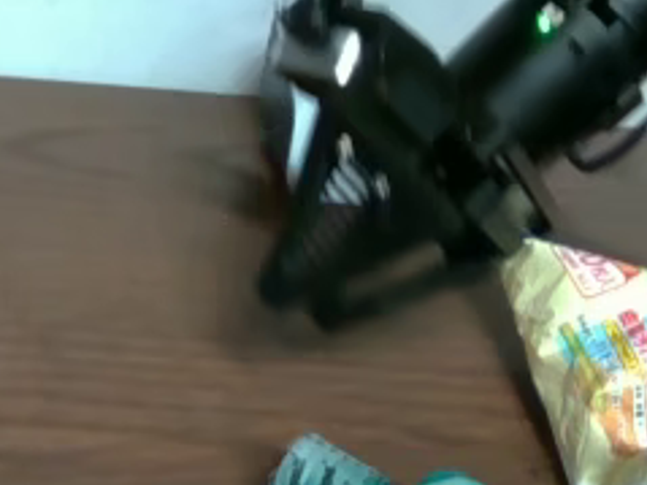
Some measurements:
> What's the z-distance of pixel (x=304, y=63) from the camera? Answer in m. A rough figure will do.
Approximately 0.35 m
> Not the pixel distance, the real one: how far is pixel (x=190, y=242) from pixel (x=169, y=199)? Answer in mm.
Approximately 45 mm
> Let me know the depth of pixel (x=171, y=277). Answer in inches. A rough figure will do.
Approximately 17 in
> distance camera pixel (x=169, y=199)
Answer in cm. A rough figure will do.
Approximately 50 cm
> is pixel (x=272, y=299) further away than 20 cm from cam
Yep
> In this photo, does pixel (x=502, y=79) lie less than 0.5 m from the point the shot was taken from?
Yep
